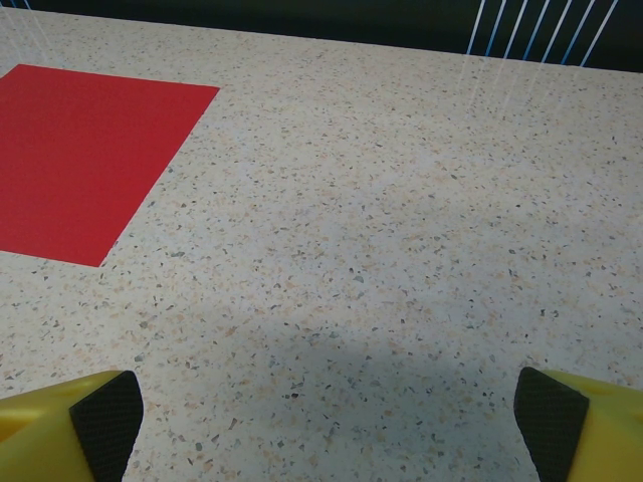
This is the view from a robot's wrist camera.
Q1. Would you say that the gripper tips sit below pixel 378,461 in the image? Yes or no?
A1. No.

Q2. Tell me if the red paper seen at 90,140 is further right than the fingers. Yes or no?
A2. No.

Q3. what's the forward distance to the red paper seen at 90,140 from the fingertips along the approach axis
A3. Approx. 22.1 cm.

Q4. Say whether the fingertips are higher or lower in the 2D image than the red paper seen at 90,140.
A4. Lower.

